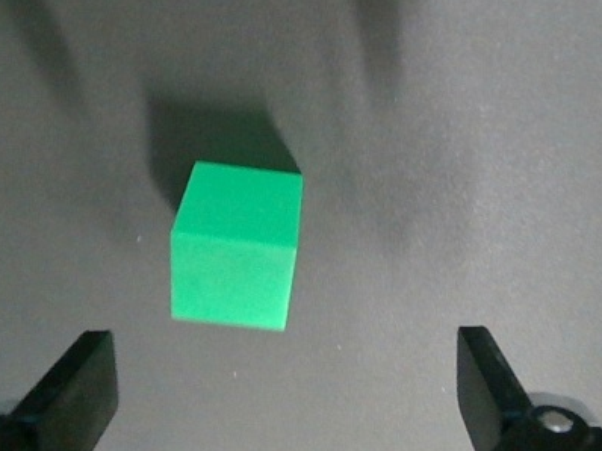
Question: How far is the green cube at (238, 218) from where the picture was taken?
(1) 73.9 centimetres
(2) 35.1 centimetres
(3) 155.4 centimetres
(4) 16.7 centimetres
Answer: 4

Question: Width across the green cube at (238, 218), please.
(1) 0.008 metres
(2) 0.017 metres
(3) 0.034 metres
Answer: 3

